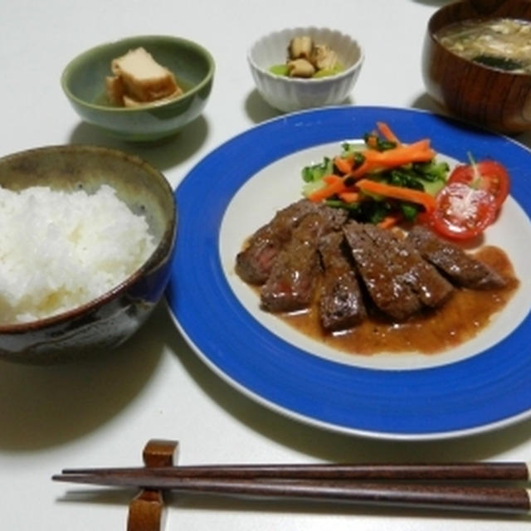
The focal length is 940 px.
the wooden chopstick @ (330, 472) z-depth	48 centimeters.
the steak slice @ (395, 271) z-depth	57 centimeters.
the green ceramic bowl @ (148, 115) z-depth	64 centimeters.
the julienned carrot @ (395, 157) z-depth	63 centimeters.
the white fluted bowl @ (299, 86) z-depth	68 centimeters.
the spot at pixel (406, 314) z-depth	56 centimeters.
